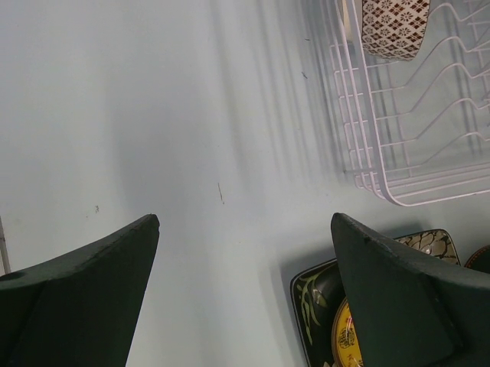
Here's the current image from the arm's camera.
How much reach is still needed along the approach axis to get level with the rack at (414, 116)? approximately 212 mm
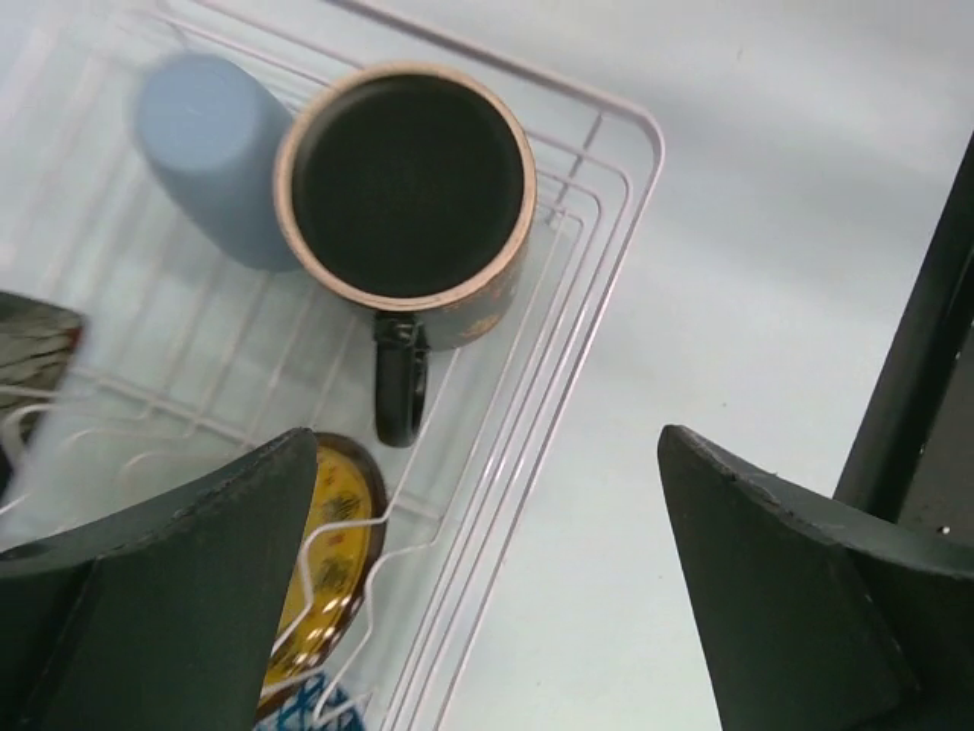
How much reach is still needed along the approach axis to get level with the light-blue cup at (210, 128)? approximately 155 mm
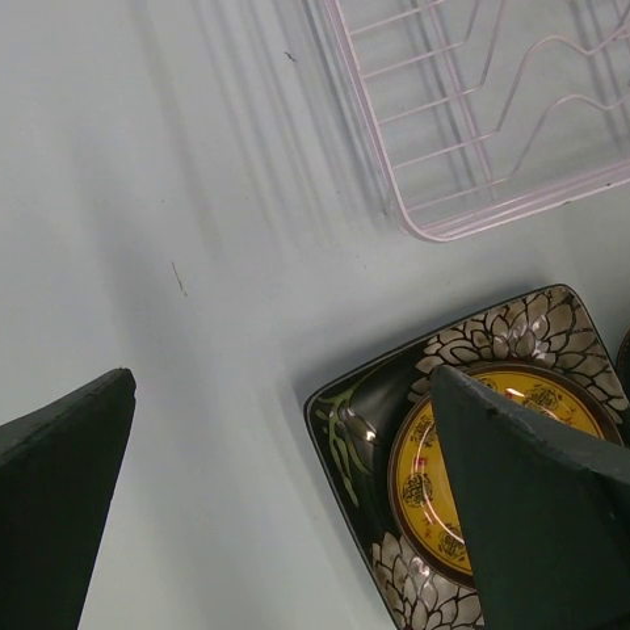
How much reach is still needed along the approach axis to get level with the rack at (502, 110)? approximately 247 mm
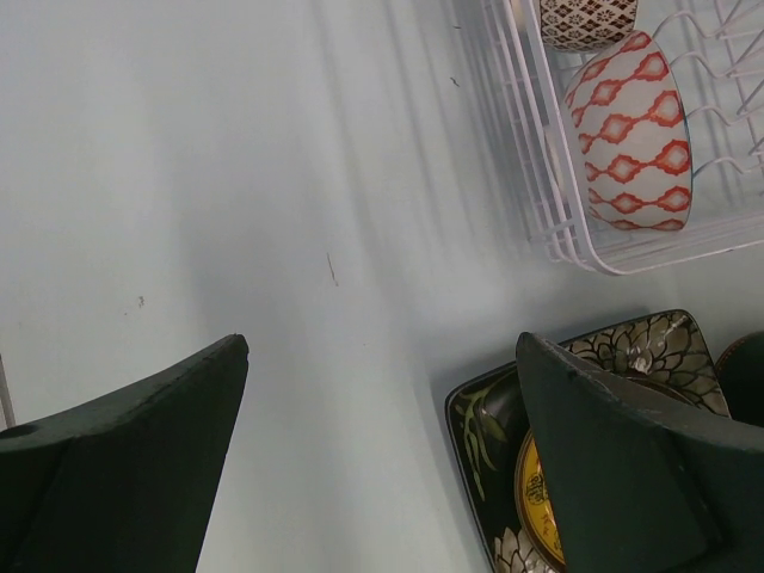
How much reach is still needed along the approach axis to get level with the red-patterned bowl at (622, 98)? approximately 148 mm
